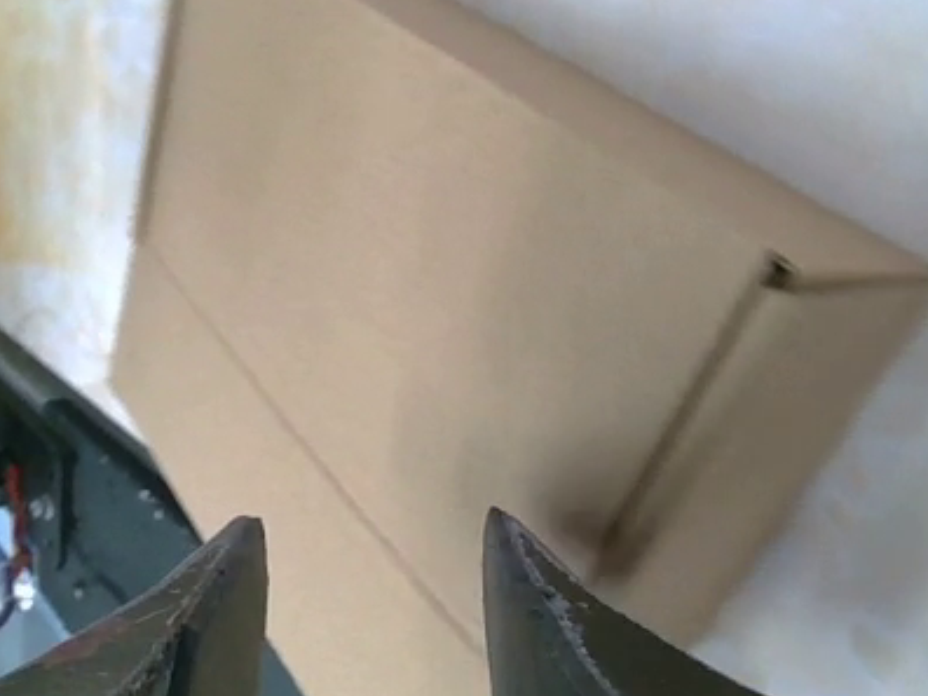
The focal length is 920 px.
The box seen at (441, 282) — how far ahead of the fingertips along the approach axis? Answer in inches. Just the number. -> 1.6
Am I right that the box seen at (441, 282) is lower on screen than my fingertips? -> no
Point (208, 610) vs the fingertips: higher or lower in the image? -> lower
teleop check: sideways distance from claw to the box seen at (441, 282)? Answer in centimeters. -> 1.1 right
